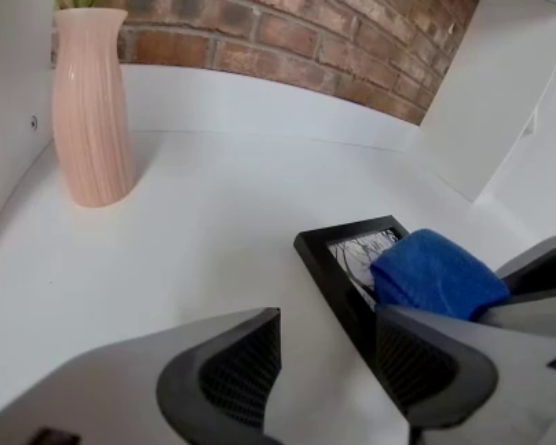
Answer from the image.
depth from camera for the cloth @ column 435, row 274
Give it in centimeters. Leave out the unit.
9.7
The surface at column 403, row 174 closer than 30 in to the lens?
yep
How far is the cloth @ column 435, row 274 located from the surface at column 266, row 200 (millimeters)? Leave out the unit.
145
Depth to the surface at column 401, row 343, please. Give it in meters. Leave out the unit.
0.078
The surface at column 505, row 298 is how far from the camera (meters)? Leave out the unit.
0.066
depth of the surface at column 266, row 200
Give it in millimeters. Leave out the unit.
189
